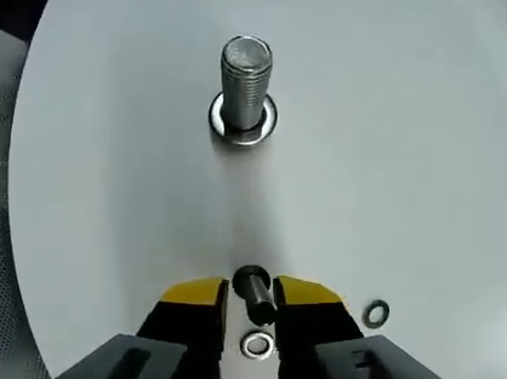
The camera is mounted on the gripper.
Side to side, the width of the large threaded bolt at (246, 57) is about 1.9cm.
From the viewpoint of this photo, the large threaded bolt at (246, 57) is 8.7cm away.
